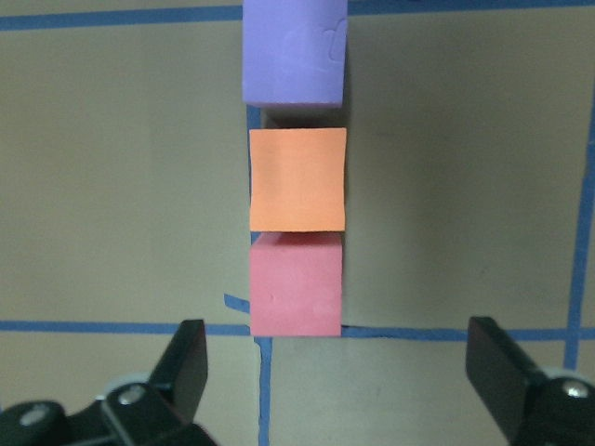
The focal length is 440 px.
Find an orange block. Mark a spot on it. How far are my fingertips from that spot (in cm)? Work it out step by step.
Where the fingertips would meet: pixel (336, 327), depth ~ 15.9 cm
Orange block: pixel (298, 163), depth ~ 26.0 cm
Ahead = object depth - fingertip depth = 26.0 - 15.9 = 10.1 cm
Right of the fingertips ~ -1.5 cm
Down from the fingertips ~ -7.4 cm
Distance = sqrt(ahead**2 + right**2 + down**2) = sqrt(10.1**2 + (-1.5)**2 + (-7.4)**2) = 12.6 cm
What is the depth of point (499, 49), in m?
0.294
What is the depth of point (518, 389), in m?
0.109
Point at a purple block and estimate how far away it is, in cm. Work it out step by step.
Position in the image: (294, 37)
Edges: (243, 53), (344, 53)
Apparent size = 344 - 243 = 101 px
Real size ~ 5.7 cm
Distance = focal length * real size / apparent size = 440 * 5.7 / 101 = 24.8 cm
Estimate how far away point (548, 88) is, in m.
0.297
